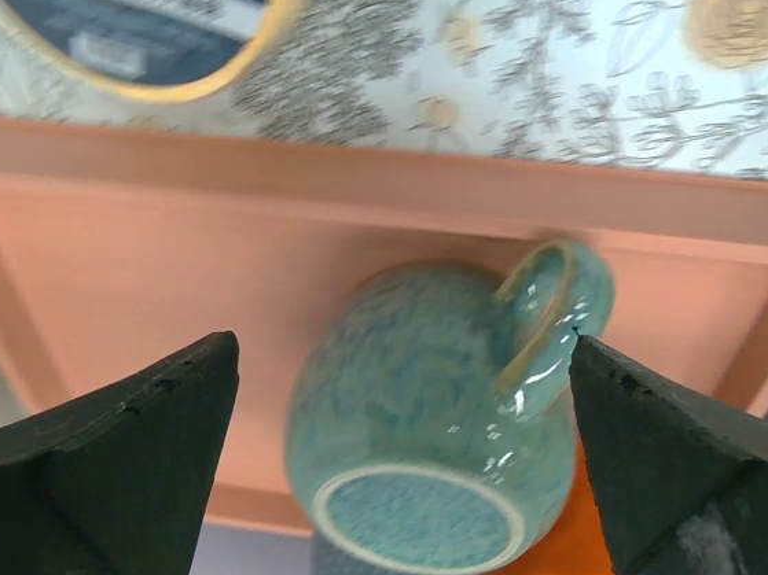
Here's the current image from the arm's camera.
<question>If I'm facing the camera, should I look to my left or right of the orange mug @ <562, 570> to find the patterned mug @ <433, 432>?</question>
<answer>Right.</answer>
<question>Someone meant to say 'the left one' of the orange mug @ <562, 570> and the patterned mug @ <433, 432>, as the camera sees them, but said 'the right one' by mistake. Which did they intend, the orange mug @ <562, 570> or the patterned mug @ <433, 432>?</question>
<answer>The patterned mug.</answer>
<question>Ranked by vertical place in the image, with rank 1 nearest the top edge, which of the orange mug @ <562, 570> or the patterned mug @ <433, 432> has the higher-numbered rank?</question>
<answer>The orange mug.</answer>
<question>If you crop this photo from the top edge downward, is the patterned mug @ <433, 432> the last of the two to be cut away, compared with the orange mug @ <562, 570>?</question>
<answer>No.</answer>
